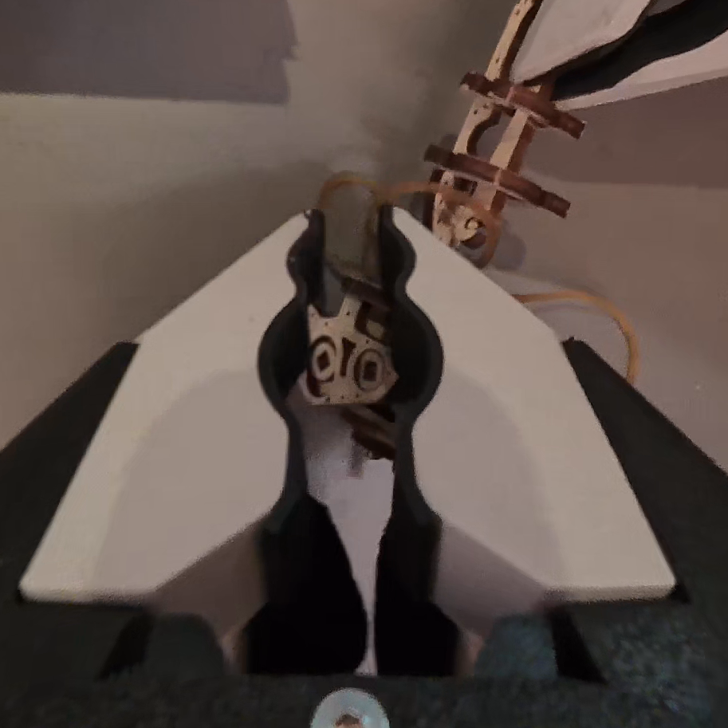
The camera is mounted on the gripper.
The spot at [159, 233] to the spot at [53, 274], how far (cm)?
2.6
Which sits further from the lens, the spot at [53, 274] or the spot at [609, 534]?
spot at [53, 274]
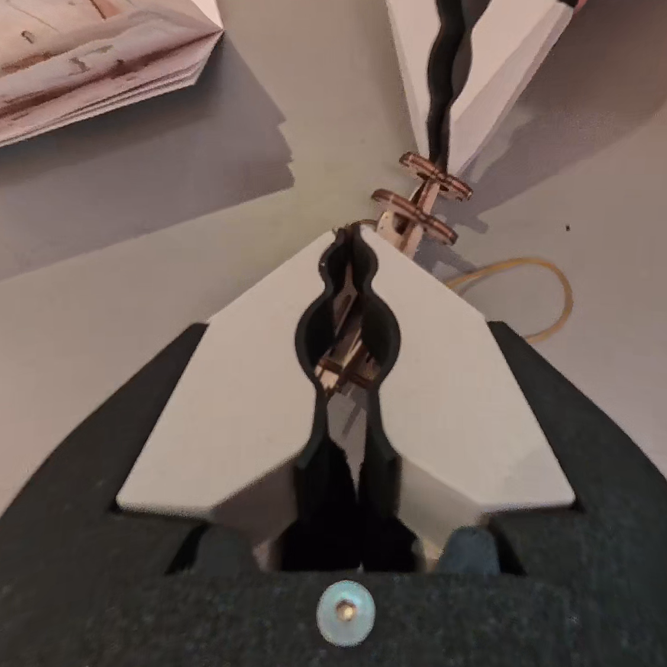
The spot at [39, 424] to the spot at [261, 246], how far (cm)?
13.2
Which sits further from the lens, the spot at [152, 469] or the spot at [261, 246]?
spot at [261, 246]
